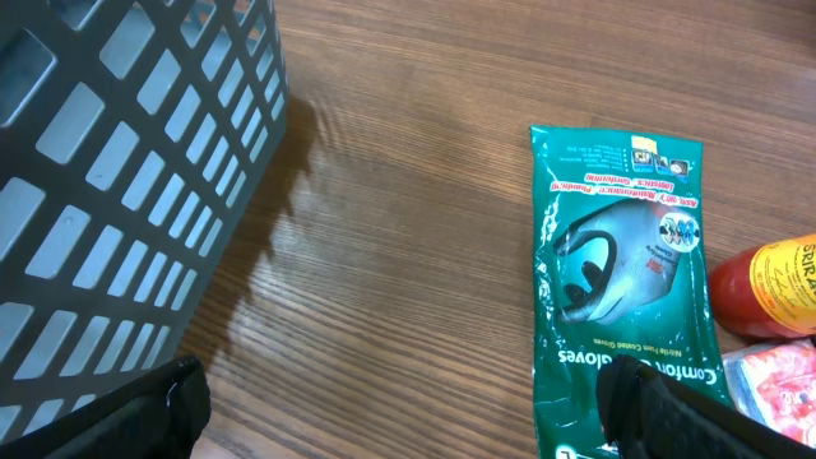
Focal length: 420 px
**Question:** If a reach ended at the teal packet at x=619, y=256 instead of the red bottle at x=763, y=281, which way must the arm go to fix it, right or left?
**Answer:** Right.

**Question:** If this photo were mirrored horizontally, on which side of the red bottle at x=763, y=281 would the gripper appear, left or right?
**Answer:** Right.

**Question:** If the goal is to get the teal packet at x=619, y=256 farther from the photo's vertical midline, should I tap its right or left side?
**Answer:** Left.

